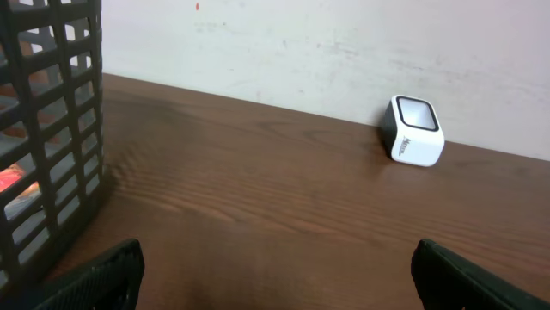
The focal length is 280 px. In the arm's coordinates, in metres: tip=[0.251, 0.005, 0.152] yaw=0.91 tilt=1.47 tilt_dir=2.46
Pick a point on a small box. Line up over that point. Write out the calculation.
Small box: at (411, 127)
Where the gripper would land: below the picture
Offset right in the picture ~ 0.242 m
Offset up in the picture ~ 0.355 m
Picture right, in the arm's axes = (cos(yaw), sin(yaw)) = (cos(0.91), sin(0.91)) = (0.614, 0.790)
Picture up, in the arm's axes = (-sin(yaw), cos(yaw)) = (-0.790, 0.614)
Move = offset right * picture right + offset up * picture up = 0.242 * (0.614, 0.790) + 0.355 * (-0.790, 0.614) = (-0.132, 0.409) m
Goal = tip + move = (0.251, 0.005) + (-0.132, 0.409) = (0.119, 0.414) m
Length of the move = sqrt((-0.132)**2 + 0.409**2) = 0.430 m
Lined up before the move (within 0.02 m)? 0.430 >= 0.02, so no
